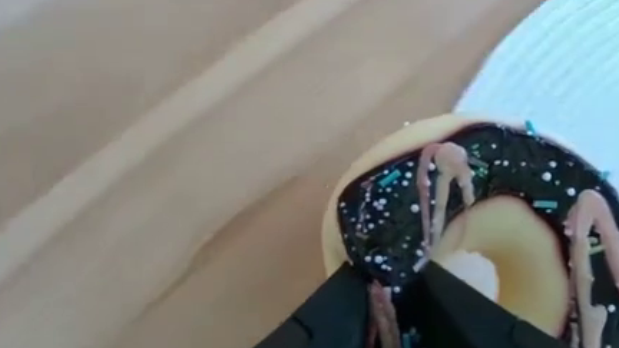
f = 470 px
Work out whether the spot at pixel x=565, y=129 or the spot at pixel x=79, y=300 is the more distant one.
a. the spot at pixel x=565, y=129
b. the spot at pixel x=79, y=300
a. the spot at pixel x=565, y=129
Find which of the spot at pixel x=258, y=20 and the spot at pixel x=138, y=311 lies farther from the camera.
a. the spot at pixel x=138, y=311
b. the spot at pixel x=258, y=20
b. the spot at pixel x=258, y=20
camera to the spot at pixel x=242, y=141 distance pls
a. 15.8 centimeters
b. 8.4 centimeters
a. 15.8 centimeters
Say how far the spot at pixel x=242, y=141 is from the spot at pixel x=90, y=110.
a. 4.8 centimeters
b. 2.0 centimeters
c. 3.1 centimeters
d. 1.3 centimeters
a. 4.8 centimeters
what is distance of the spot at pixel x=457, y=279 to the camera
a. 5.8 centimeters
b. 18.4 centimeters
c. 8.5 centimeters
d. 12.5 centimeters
c. 8.5 centimeters
